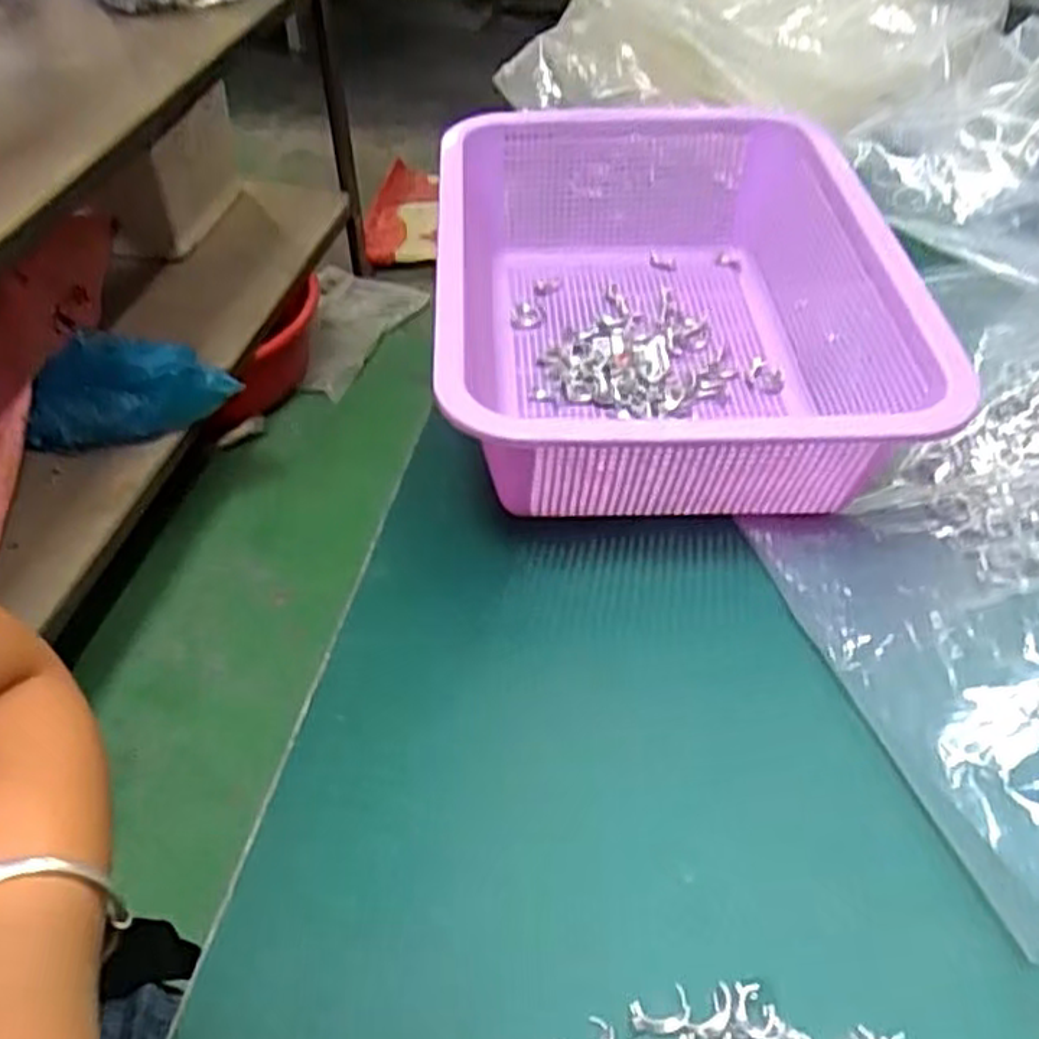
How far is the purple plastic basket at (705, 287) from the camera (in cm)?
47.9
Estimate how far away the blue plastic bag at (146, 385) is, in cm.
124.8
